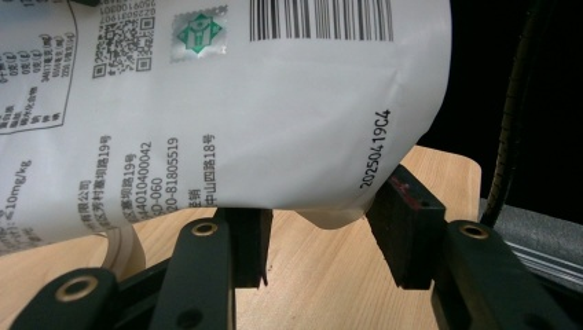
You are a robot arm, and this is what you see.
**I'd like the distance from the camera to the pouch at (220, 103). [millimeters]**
Roughly 64 mm.

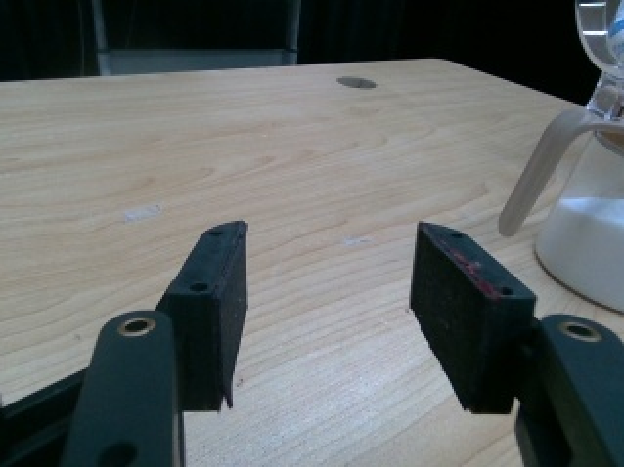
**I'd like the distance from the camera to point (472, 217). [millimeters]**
Roughly 288 mm.

